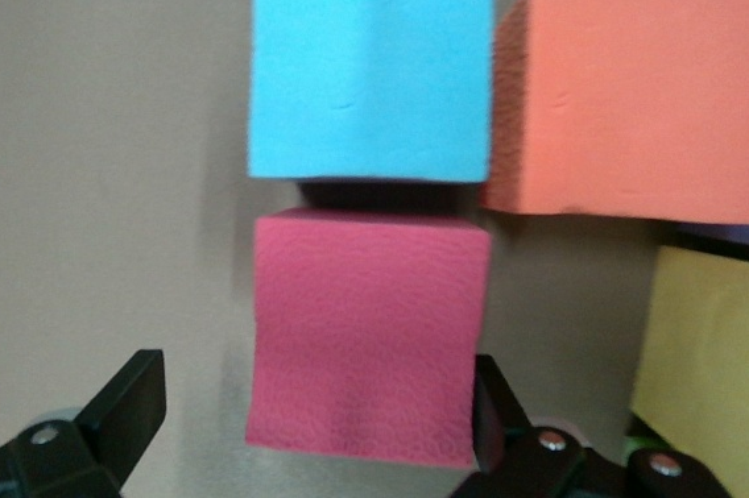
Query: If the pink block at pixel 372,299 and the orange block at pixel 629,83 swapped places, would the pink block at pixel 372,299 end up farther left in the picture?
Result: no
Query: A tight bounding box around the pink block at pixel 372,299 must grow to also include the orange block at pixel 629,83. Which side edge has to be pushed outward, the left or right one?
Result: right
